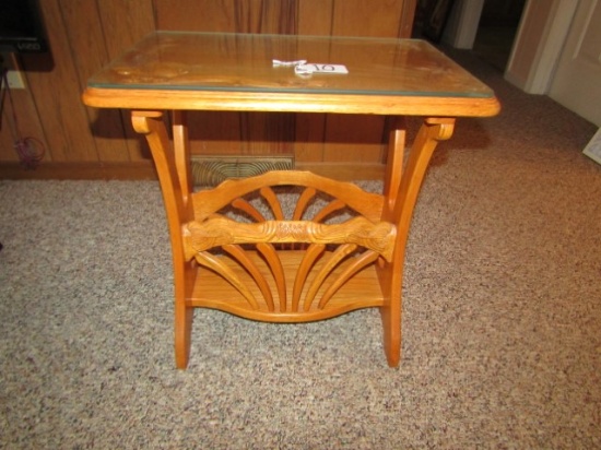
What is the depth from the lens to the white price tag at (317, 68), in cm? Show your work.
Opposite edges: (294, 68), (347, 69)
Actual size across the view ≈ 9.2 cm
Size in pixels = √((347 - 294)² + (69 - 68)²) = 53 px
Focal length ≈ 400 px
Distance = focal length · actual size / size in pixels = 400 · 9.2 / 53 = 69.4 cm
